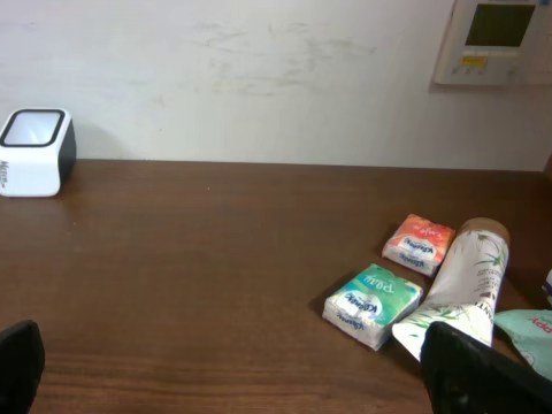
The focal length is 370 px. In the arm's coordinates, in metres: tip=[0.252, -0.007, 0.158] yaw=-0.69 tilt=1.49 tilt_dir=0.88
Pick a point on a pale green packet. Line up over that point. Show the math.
Pale green packet: at (543, 338)
Where the gripper would land: below the picture
Gap right in the picture ≈ 0.244 m
Gap up in the picture ≈ 0.134 m
Picture right, in the arm's axes = (cos(yaw), sin(yaw)) = (cos(-0.69), sin(-0.69)) = (0.771, -0.637)
Picture up, in the arm's axes = (-sin(yaw), cos(yaw)) = (0.637, 0.771)
Move = gap right × picture right + gap up × picture up = 0.244 × (0.771, -0.637) + 0.134 × (0.637, 0.771) = (0.273, -0.052) m
Goal = tip + move = (0.252, -0.007) + (0.273, -0.052) = (0.525, -0.059) m
Length of the move = √(0.273² + (-0.052)²) = 0.278 m
Lined up before the move (within 0.02 m)? 0.278 ≥ 0.02, so no
